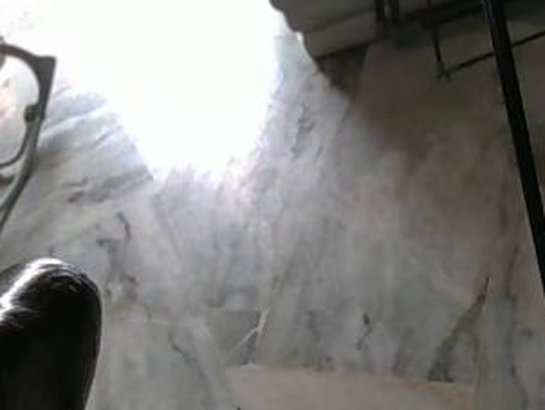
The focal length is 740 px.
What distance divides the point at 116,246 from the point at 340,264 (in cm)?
40.9

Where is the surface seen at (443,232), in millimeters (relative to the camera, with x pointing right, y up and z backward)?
(247, -40, -1052)

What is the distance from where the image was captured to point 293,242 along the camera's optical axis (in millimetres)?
1126

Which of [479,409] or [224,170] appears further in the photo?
[224,170]

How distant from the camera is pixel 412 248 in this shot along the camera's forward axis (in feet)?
3.43

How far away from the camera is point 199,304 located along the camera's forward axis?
1.09 metres

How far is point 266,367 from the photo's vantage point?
969mm

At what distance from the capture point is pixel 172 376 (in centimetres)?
100.3

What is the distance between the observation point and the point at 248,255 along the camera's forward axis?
1.14m

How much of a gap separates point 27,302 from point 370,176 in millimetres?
1126

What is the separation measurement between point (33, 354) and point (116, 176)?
1.36m

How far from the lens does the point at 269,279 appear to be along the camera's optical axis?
3.563 ft

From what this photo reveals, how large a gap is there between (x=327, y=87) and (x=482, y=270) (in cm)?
56.1

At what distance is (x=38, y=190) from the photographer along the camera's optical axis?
1.45m

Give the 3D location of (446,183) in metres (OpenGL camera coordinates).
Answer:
(0.268, 0.032, -1.124)

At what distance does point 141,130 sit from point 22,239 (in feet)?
1.06

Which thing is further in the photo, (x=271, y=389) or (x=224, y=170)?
(x=224, y=170)

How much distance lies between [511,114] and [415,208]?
36.7cm

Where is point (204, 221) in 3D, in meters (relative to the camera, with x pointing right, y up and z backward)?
(-0.113, -0.029, -1.229)

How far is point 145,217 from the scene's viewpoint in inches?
50.60
